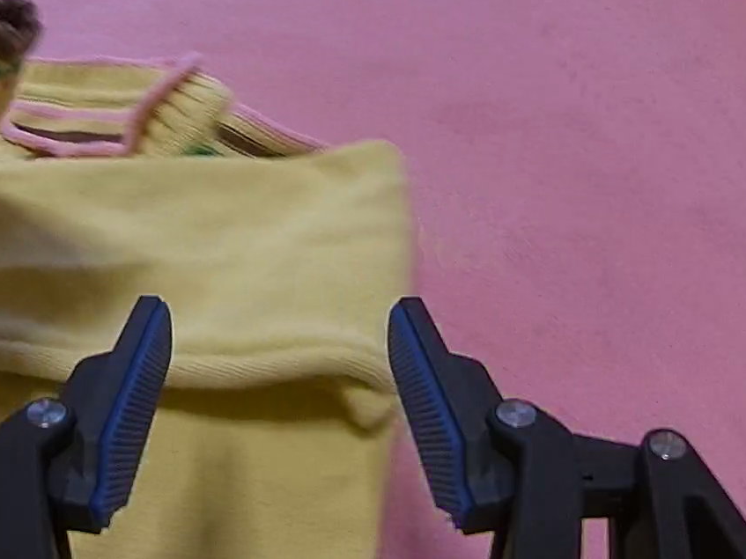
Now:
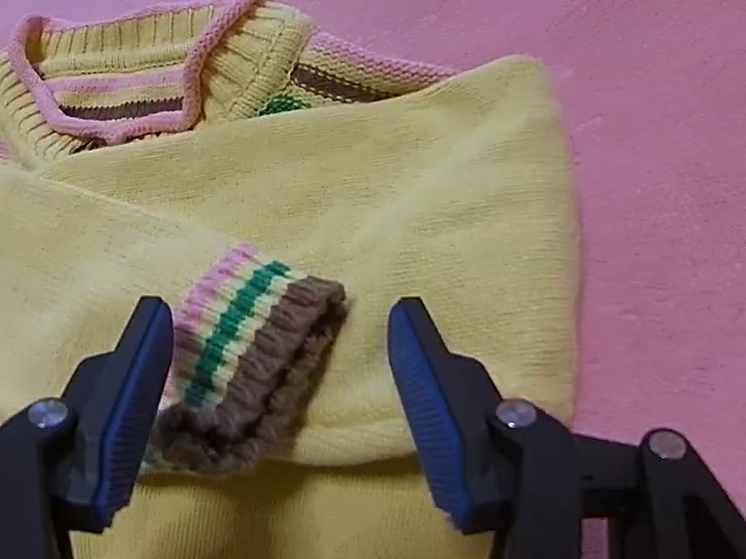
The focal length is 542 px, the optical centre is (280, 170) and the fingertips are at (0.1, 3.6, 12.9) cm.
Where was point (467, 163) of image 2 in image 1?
[337, 209]
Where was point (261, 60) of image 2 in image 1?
[192, 115]
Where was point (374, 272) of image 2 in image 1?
[267, 274]
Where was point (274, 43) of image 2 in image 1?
[203, 104]
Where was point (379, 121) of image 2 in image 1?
[277, 173]
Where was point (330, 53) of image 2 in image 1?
[243, 118]
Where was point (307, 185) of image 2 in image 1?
[220, 210]
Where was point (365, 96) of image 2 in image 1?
[265, 153]
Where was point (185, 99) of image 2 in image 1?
[126, 136]
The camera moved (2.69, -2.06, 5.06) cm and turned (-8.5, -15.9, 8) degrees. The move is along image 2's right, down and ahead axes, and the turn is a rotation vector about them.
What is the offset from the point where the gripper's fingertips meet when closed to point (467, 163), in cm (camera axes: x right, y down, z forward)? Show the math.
Same point in image 1: (337, 209)
Lens distortion: small
Corrected for the turn = (337, 209) rotated by (8.5, 15.9, -8) degrees = (497, 108)
Shift in y = 108 - 163 = -55 px
Pixels from centre = 108 - 170 = -62 px
Depth = (focal length * move down - pixels from centre * move ahead) / shift = (542 * (-2.06) - (-62) * 5.06) / (-55) = (-1116.52 - (-313.72)) / (-55) = -802.8 / (-55) = 14.6 cm
Right of the camera: about 5.3 cm
Down from the camera: about -0.2 cm
From the fingertips = (right, down, depth) - fingertips = (5.3, -0.2, 14.6) - (0.1, 3.6, 12.9) = (5.2, -3.8, 1.7) cm
Between the fingers? no
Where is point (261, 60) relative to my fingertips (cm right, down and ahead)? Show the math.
Same point in image 1: (192, 115)
Lens distortion: small
Corrected for the turn = (192, 115) rotated by (8.5, 15.9, -8) degrees = (330, 35)
Shift in x = 330 - 261 = 69 px
Pixels from centre = 330 - 280 = 50 px
Depth = (focal length * move right - pixels from centre * move ahead) / shift = (542 * 2.69 - 50 * 5.06) / 69 = (1457.98 - 253) / 69 = 1204.98 / 69 = 17.5 cm
Right of the camera = (x - centre x) * depth / focal length = (261 - 280) * 17.5 / 542 = -0.6 cm
Down from the camera = (y - centre y) * depth / focal length = (60 - 170) * 17.5 / 542 = -3.6 cm
From the fingertips = (right, down, depth) - fingertips = (-0.6, -3.6, 17.5) - (0.1, 3.6, 12.9) = (-0.7, -7.2, 4.6) cm
Between the fingers? no
